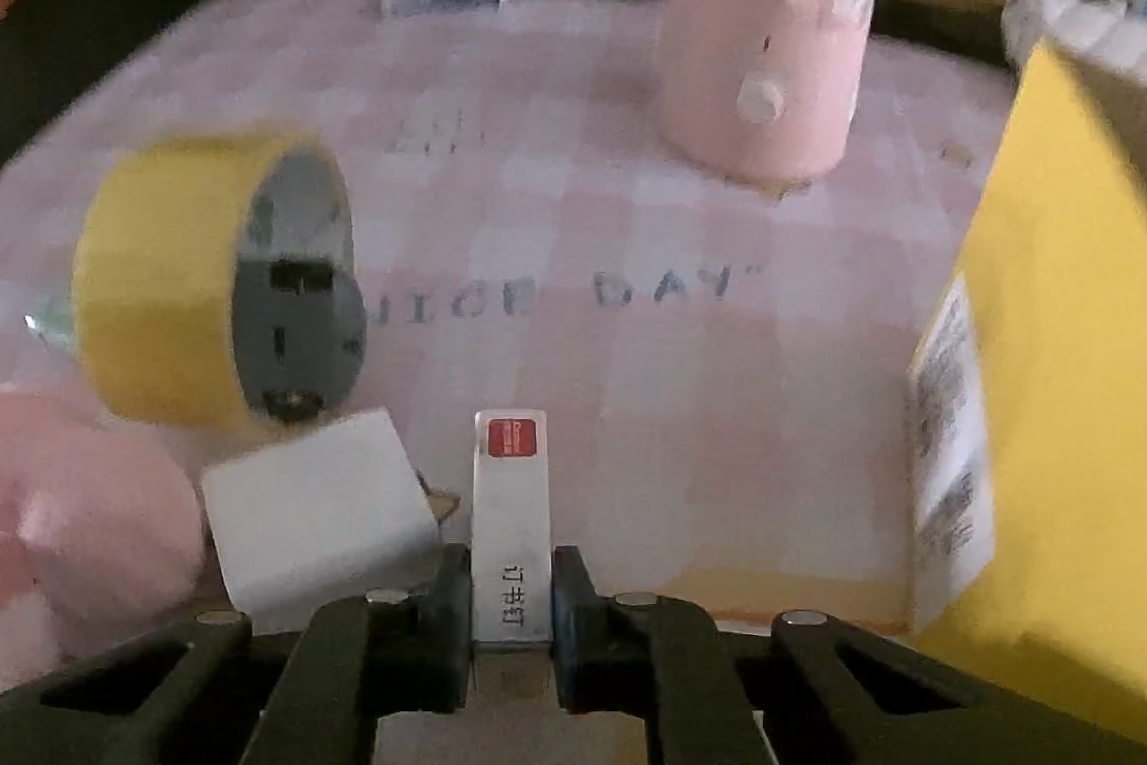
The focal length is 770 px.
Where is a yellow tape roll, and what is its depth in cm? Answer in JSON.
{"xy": [171, 295], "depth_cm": 15.7}
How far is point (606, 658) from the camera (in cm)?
9.0
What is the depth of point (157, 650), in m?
0.077
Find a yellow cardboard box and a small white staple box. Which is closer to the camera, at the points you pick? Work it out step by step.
Yellow cardboard box: pixel (1101, 440), depth ~ 9.4 cm
Small white staple box: pixel (512, 522), depth ~ 13.0 cm
Comparison: 9.4 < 13.0
Closer to the camera: yellow cardboard box
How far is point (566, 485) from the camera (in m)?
0.203
